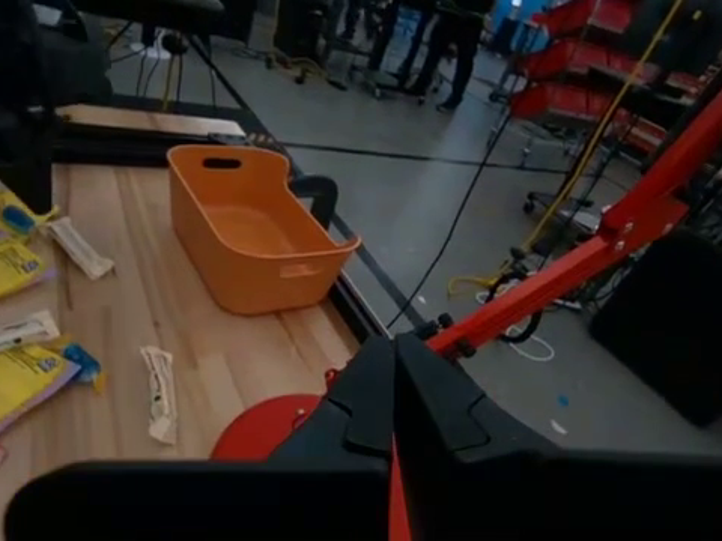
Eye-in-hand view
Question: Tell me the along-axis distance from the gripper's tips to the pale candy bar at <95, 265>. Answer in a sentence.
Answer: Along the gripper's pointing direction, the pale candy bar at <95, 265> lies ahead of the fingertips by 12.8 inches.

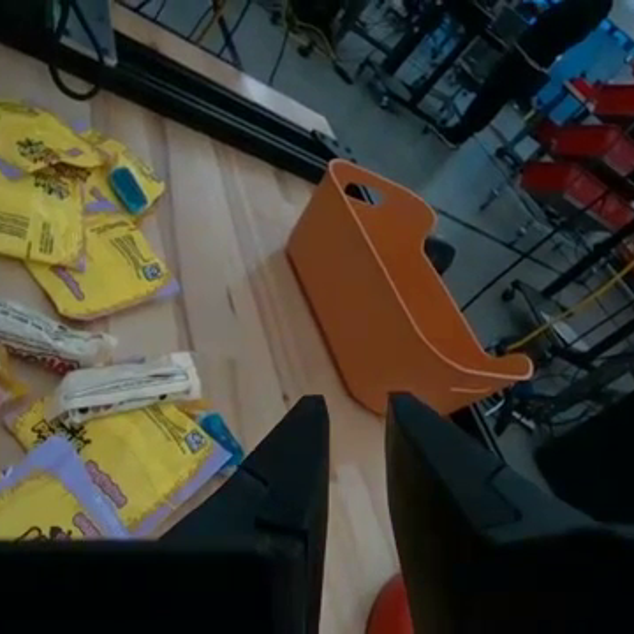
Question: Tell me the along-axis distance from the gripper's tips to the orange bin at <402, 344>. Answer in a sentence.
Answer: Along the gripper's pointing direction, the orange bin at <402, 344> lies ahead of the fingertips by 9.5 inches.

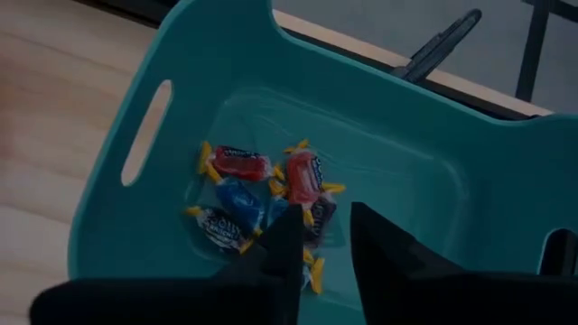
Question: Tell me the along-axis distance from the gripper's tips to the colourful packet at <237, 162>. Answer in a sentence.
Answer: Along the gripper's pointing direction, the colourful packet at <237, 162> lies ahead of the fingertips by 2.5 inches.

